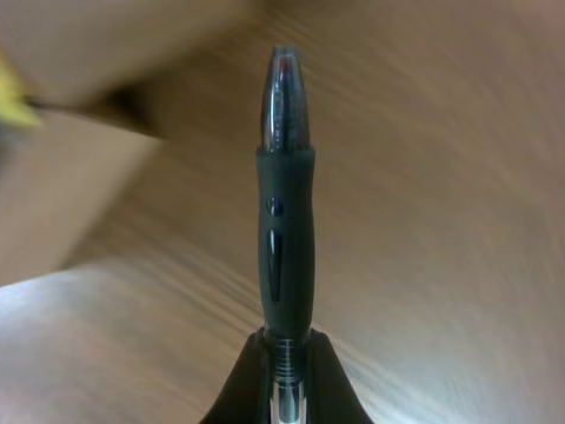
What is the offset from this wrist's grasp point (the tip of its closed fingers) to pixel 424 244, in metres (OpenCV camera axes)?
(0.090, -0.013, 0.151)

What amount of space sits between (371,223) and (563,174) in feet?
0.393

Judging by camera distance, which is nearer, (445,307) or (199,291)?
(445,307)

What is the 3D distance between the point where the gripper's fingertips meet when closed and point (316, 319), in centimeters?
17.2

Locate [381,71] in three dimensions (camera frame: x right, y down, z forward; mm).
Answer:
(65, -91, 246)

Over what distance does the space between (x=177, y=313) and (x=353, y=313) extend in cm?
12.7

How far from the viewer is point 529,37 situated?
0.750ft

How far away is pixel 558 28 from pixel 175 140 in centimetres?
25.5

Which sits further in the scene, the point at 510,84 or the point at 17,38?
the point at 17,38

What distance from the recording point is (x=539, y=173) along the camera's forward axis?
0.231 meters

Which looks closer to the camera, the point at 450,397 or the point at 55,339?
the point at 450,397

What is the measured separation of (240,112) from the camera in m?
0.264

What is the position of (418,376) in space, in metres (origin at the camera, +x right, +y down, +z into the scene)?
(0.090, 0.109, 0.250)

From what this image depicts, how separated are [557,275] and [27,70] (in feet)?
1.310

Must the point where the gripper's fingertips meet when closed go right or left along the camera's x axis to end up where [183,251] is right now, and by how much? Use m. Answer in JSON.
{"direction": "left", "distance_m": 0.073}

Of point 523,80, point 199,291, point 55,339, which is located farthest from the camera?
point 55,339

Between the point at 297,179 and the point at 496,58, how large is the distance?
0.224 m

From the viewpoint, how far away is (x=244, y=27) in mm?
261

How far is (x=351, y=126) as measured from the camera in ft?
0.822

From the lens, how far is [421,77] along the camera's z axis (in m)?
0.241

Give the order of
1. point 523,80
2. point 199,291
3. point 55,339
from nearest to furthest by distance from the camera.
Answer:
point 523,80 < point 199,291 < point 55,339

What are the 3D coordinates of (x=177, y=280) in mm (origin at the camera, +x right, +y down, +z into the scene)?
(-76, 50, 279)

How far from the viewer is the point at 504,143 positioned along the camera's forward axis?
9.21 inches

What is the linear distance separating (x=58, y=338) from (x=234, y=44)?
0.851 ft

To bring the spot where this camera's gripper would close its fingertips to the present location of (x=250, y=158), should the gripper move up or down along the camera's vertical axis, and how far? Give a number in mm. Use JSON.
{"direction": "up", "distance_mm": 71}

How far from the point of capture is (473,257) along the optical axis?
241 millimetres

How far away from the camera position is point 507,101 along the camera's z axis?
23.2 cm
